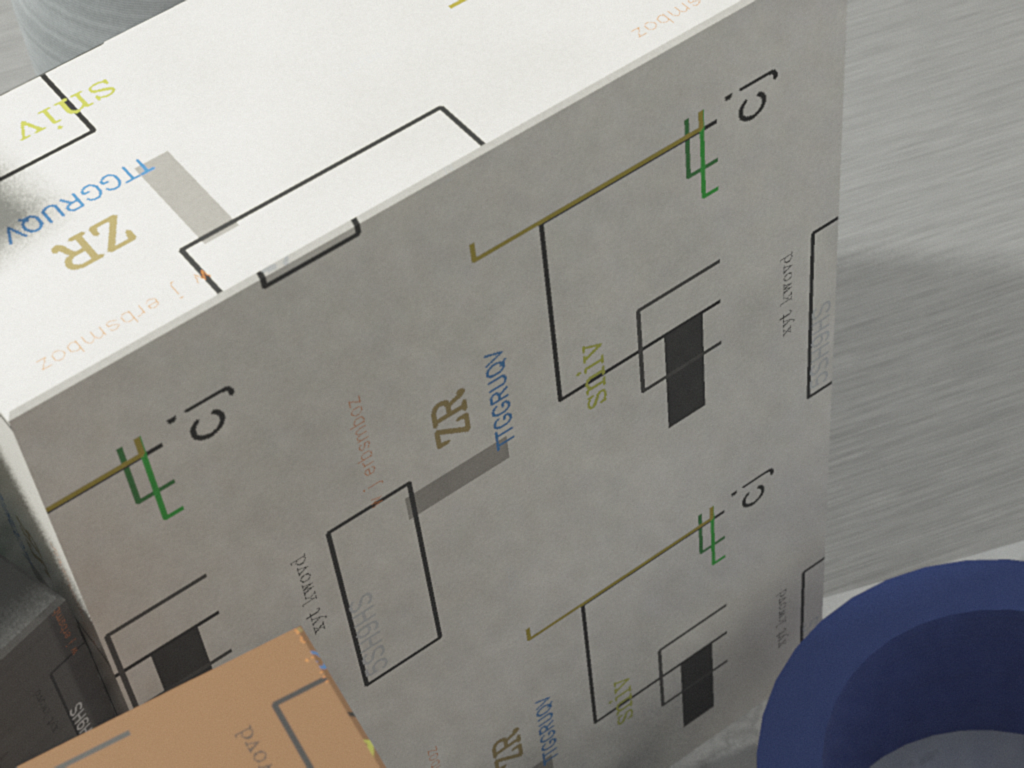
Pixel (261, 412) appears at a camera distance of 31.9 centimetres.
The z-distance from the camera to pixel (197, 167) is 31.7 centimetres.
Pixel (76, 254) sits 30.7 centimetres from the camera.
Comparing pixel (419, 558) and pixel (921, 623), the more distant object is pixel (921, 623).
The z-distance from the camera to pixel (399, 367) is 33.3 centimetres.
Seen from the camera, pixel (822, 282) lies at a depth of 39.5 centimetres.
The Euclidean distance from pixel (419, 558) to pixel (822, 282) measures 9.3 centimetres.
